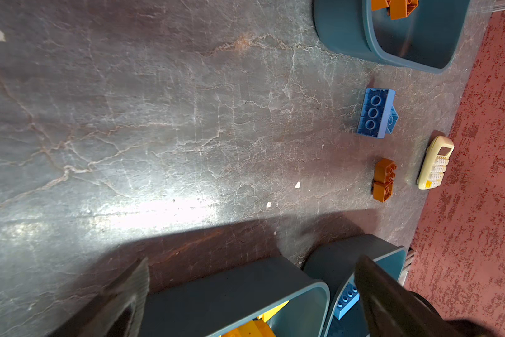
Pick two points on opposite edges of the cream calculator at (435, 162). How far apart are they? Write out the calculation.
Physical span: about 12.9 cm
Edge pixels: (426, 189), (444, 137)
Apparent span = sqrt((444 - 426)^2 + (189 - 137)^2) = 55 px
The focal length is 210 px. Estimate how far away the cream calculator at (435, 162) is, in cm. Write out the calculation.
Distance from the camera = focal length * physical span / apparent span = 210 * 12.9 / 55 = 49.3 cm
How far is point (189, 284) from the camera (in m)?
0.19
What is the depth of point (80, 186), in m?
0.14
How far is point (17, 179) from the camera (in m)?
0.12
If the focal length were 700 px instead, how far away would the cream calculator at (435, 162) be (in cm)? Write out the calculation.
Distance from the camera = focal length * physical span / apparent span = 700 * 12.9 / 55 = 164.2 cm
